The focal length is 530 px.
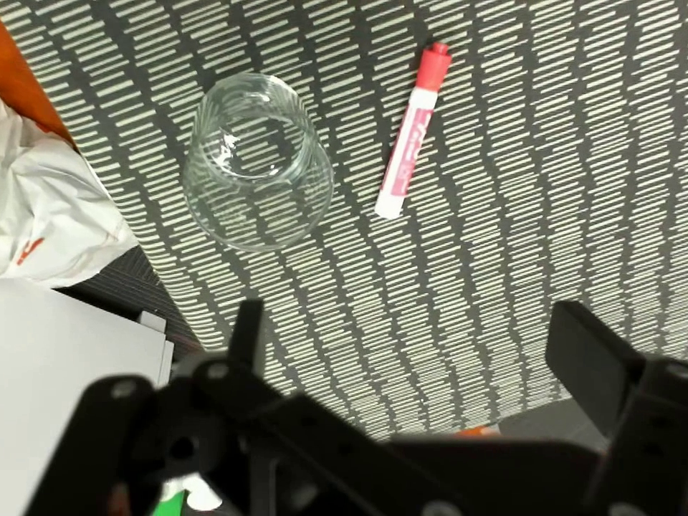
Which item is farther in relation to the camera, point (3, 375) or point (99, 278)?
point (99, 278)

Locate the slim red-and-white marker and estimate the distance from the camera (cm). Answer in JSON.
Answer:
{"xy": [413, 132], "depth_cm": 35.4}

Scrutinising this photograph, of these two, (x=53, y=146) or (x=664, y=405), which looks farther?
(x=53, y=146)

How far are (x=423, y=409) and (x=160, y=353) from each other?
646mm

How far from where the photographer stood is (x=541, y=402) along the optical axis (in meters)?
0.567

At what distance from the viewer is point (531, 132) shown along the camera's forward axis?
0.391 metres

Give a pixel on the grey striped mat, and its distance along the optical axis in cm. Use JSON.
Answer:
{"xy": [453, 258], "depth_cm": 43.9}

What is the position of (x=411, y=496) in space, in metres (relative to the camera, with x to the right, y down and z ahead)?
(0.009, 0.033, 0.073)

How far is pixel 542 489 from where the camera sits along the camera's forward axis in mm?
87

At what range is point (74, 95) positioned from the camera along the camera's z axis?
1.033 feet

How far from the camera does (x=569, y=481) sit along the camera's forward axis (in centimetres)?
8.8

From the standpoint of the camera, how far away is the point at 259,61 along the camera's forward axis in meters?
0.327

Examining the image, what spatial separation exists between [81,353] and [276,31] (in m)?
0.786

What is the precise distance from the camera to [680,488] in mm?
77

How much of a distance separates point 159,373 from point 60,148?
17.40 inches

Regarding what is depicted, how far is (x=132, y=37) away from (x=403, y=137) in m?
0.180

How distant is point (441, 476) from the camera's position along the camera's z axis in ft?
0.287

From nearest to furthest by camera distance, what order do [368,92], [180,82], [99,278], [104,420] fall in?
[104,420]
[180,82]
[368,92]
[99,278]

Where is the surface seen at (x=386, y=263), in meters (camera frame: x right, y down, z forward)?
(0.034, 0.004, 0.429)

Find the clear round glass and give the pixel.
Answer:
[259, 164]
